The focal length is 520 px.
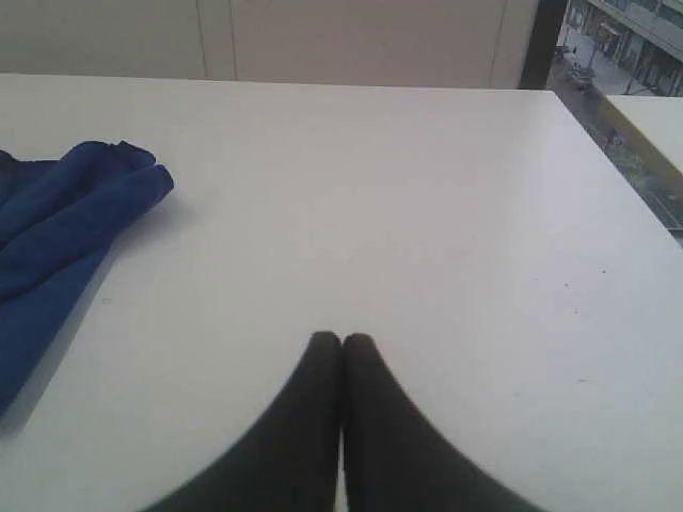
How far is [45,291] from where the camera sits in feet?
1.17

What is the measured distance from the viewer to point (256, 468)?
0.219 feet

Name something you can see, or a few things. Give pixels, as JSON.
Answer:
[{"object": "window", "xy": [630, 44]}]

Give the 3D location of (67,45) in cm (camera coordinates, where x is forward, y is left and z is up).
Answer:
(81.2, 41.6, 28.8)

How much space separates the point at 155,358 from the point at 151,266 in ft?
0.30

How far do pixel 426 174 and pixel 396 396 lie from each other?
442mm

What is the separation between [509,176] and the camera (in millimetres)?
517

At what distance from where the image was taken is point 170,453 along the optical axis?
0.27 meters

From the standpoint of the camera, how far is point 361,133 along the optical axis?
1.937ft

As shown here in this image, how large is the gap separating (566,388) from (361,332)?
0.13m

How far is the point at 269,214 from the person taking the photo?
1.481ft

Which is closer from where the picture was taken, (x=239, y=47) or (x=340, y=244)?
(x=340, y=244)

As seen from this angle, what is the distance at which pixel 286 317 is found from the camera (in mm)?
352

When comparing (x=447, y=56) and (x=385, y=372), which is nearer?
(x=385, y=372)

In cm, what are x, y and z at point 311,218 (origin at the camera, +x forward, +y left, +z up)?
(44.9, 2.5, 1.3)

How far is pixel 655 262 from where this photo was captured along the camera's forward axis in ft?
1.35

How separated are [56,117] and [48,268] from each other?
0.30 metres

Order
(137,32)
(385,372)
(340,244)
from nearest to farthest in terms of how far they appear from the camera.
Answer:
(385,372) < (340,244) < (137,32)
